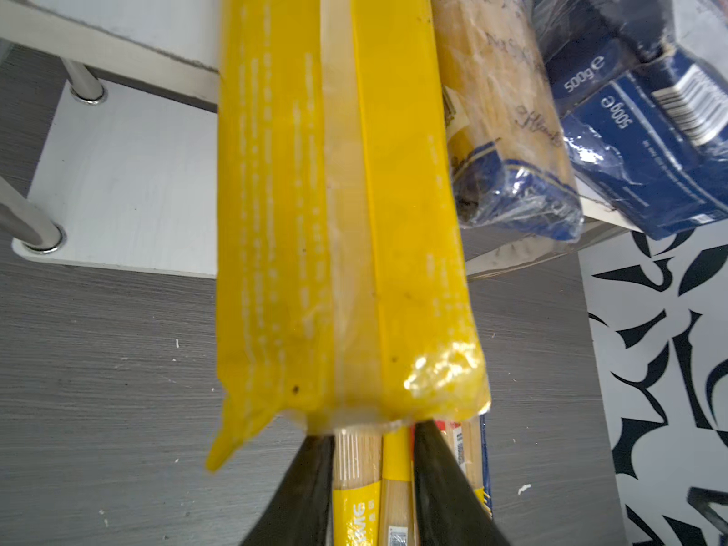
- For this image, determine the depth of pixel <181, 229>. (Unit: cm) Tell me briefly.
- The camera sees pixel <181, 229> at a depth of 33.8 centimetres.
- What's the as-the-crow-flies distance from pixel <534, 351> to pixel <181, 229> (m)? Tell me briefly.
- The distance of pixel <534, 351> from pixel <181, 229> is about 0.662 metres.
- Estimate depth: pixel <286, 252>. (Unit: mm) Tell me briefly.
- Pixel <286, 252> has a depth from the camera of 75 millimetres.
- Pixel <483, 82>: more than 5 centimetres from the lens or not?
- Yes
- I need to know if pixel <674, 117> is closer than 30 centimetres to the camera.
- Yes
